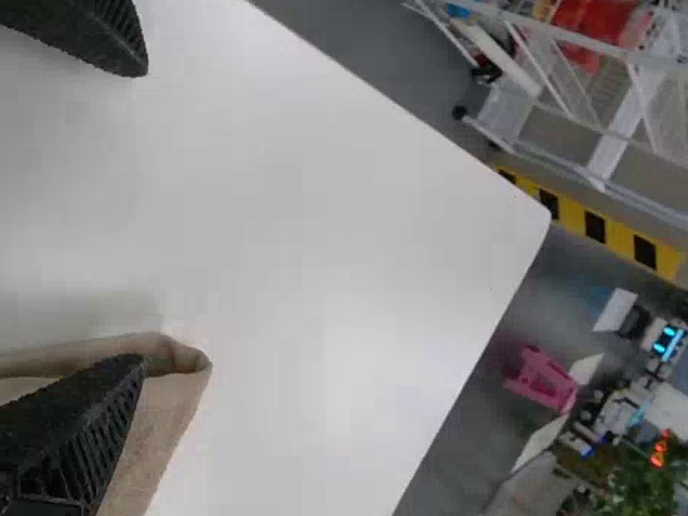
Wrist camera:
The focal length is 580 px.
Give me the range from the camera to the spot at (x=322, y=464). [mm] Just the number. 472
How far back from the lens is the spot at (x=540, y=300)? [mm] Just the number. 3967
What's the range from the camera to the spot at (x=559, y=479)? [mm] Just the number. 8793
